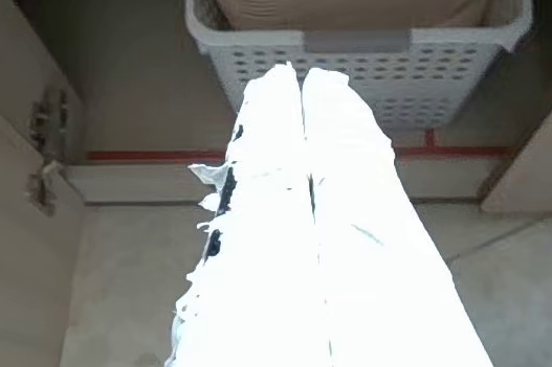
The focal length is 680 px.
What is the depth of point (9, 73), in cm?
54.4
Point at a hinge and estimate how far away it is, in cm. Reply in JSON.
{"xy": [48, 122], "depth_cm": 60.6}
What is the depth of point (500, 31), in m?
0.498
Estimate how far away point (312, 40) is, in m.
0.516
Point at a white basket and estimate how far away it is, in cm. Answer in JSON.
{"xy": [416, 70], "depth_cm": 55.7}
